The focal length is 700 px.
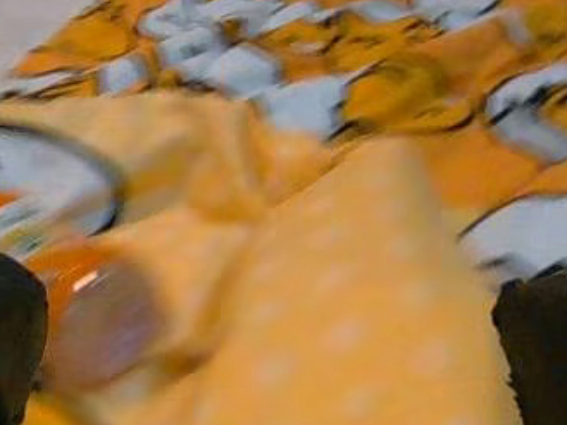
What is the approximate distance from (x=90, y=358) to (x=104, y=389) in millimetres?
14

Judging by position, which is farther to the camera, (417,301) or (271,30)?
(271,30)

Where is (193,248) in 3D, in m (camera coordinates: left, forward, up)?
(0.044, 0.343, -0.018)

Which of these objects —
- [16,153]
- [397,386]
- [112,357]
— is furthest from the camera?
[16,153]

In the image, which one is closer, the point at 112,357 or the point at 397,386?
the point at 397,386

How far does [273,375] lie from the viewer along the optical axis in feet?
0.78

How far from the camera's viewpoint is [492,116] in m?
0.57

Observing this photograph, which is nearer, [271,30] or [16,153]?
[16,153]

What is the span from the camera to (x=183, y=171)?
40.3 cm

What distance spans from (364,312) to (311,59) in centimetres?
46.6

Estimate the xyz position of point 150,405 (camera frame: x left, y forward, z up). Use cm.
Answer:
(5.3, 27.6, -7.7)

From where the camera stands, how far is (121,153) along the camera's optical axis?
39.7 cm

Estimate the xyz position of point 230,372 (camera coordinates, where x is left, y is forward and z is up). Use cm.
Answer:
(1.9, 24.7, -5.7)

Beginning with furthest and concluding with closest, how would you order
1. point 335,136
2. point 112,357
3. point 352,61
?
1. point 352,61
2. point 335,136
3. point 112,357

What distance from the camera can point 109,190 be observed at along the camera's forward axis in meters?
0.39

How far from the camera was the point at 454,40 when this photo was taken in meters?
0.66

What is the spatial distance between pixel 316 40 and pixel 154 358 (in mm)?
497

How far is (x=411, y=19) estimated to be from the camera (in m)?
0.78

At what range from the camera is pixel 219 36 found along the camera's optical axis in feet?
2.35

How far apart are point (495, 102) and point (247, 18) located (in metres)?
0.31

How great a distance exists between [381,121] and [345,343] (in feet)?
1.10

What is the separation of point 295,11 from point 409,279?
600mm

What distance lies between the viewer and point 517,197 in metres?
0.46
